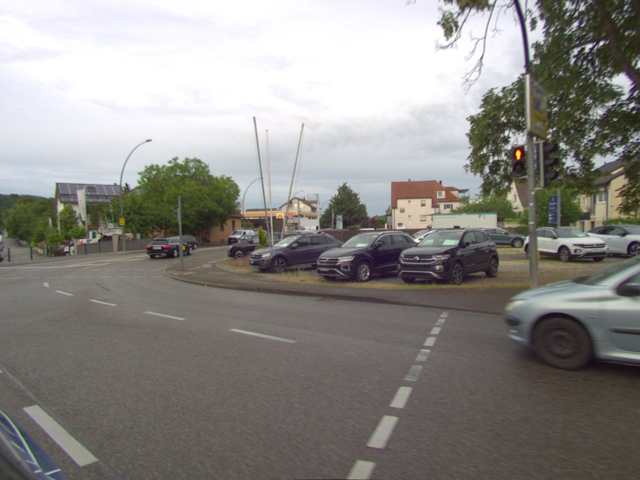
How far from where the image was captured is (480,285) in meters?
10.3

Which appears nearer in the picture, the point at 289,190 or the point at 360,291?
the point at 360,291

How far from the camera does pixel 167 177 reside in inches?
1873

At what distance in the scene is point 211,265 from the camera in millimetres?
22658

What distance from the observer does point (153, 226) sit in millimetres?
43515

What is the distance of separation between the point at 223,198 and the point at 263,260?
112 feet

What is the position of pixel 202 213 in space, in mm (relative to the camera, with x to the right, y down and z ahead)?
(-13374, -2937, 46282)

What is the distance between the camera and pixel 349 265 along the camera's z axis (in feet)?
39.8

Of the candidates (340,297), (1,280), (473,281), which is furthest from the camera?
(1,280)

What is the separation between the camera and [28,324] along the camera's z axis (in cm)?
769

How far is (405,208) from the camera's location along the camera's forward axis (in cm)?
7697

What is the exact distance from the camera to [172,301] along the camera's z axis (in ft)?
34.3

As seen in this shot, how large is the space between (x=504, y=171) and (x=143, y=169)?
146 ft

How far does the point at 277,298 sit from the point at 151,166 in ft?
137

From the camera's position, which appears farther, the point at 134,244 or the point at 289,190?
the point at 134,244

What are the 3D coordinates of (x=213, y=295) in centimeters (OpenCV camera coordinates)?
(-307, 156, 1170)

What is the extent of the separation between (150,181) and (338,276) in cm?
4036

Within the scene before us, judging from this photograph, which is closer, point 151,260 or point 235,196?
point 151,260

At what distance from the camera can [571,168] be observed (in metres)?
11.8

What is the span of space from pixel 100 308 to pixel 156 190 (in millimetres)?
40038

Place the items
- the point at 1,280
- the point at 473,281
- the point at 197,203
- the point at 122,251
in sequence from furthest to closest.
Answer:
the point at 197,203, the point at 122,251, the point at 1,280, the point at 473,281

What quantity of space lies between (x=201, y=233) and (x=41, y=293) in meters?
39.9

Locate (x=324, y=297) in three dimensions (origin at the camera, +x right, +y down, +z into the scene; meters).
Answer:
(0.12, 1.45, 10.44)
